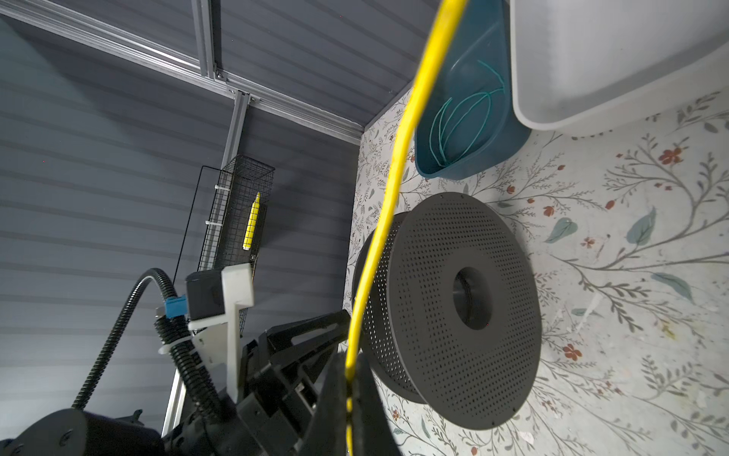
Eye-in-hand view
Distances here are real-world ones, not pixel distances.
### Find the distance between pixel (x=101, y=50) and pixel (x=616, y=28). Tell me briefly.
Looks like 0.961 m.

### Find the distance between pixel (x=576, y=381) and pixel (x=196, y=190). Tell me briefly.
Looks like 0.778 m.

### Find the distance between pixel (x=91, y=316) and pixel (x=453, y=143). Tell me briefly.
Looks like 0.810 m.

